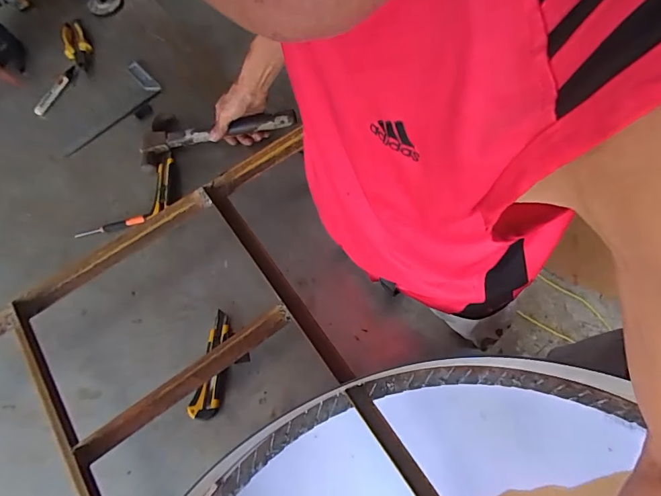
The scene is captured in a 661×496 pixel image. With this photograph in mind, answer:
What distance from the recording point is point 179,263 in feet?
2.242

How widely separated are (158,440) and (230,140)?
20.55 inches

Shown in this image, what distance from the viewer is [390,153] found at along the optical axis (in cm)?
25.4

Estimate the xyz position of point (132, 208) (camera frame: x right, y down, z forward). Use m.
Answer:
(-0.377, -0.075, 0.776)

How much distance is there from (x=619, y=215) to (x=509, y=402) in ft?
1.689

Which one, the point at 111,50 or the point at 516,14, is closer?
the point at 516,14

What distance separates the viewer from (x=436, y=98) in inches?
7.50

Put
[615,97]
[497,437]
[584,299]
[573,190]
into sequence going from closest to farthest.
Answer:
[615,97]
[573,190]
[497,437]
[584,299]

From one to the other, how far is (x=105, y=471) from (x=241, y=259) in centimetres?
35.7

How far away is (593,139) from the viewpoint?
0.136 metres

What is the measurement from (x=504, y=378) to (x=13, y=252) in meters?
0.928

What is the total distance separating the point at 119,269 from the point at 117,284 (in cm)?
2.5

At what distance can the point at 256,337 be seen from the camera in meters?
0.560

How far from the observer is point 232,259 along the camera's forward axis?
693mm

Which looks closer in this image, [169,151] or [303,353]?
[303,353]

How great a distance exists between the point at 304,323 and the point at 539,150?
437 millimetres

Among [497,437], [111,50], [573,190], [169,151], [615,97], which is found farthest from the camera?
[111,50]

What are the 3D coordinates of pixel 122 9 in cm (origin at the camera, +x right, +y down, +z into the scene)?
(-47.9, -54.8, 93.7)

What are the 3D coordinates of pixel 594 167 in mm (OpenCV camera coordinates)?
(99, -30, 153)

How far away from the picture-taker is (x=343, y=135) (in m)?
0.287

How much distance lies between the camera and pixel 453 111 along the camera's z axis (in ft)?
0.610

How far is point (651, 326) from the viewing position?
0.612 feet

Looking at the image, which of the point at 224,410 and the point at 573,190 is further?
the point at 224,410
